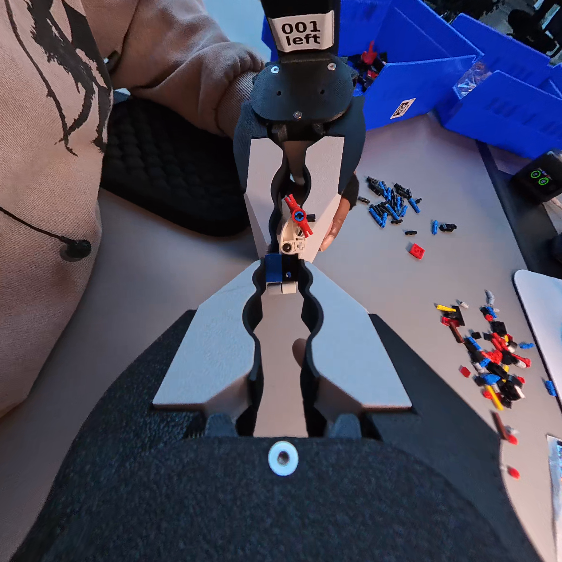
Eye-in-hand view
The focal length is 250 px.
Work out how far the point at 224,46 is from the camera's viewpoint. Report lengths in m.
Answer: Approximately 0.242 m
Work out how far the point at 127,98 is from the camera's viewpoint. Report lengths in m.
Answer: Approximately 0.276 m
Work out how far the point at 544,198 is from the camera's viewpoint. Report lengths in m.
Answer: Approximately 0.451 m
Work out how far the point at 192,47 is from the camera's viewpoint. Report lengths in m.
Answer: Approximately 0.250 m
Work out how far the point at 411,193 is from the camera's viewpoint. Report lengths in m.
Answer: Approximately 0.366 m
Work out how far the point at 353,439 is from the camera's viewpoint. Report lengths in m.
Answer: Approximately 0.052 m
